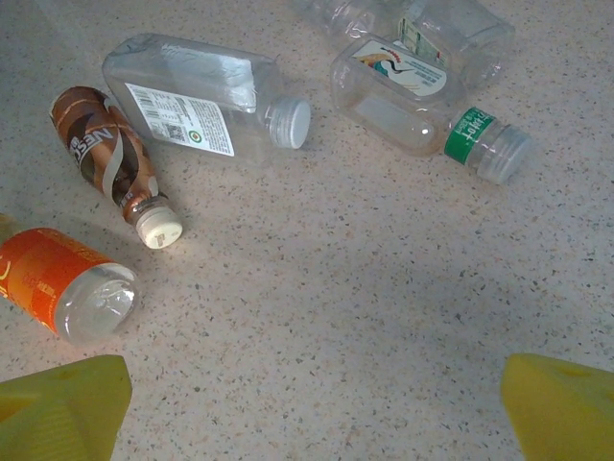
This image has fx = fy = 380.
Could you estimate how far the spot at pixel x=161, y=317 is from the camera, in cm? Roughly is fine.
Around 28 cm.
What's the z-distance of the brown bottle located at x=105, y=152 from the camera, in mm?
Around 295 mm.
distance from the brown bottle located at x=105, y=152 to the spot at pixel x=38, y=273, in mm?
Around 107 mm.
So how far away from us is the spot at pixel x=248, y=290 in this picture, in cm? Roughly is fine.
Around 28 cm.
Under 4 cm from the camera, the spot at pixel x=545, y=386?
No.
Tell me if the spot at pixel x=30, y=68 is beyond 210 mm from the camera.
Yes.
